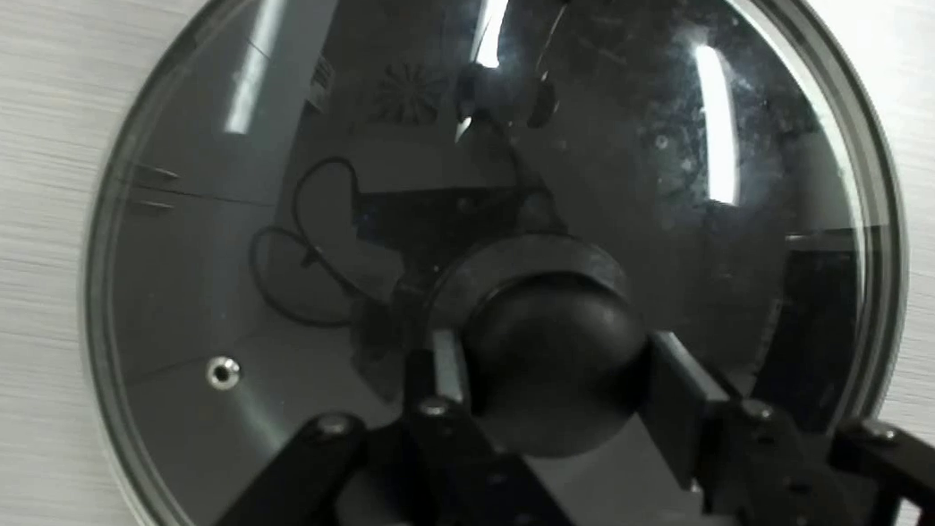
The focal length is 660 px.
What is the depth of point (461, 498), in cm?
9.5
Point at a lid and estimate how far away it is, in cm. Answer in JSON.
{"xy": [386, 121], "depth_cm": 20.1}
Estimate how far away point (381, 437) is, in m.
0.123
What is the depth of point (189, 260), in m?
0.204
